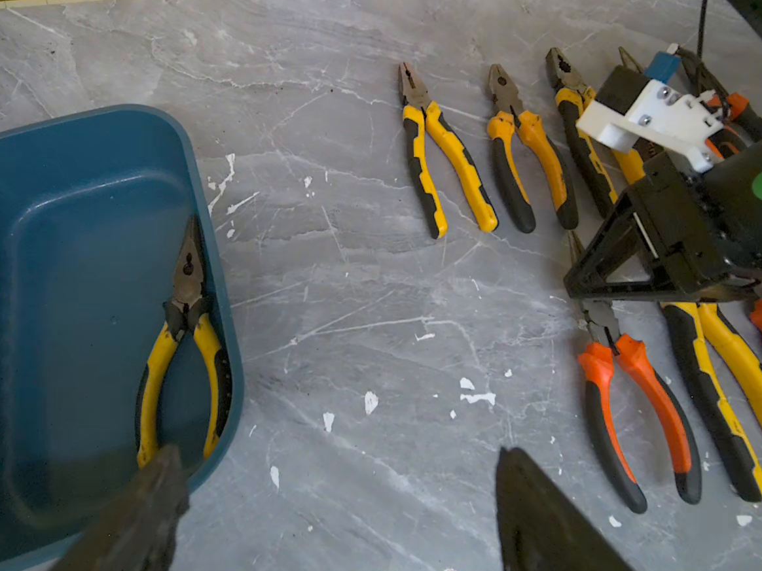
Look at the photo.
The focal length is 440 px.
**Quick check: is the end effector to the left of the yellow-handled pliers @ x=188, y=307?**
No

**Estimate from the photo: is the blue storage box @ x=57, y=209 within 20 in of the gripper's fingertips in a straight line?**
Yes

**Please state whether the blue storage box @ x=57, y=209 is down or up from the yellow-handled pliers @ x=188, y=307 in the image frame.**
Up

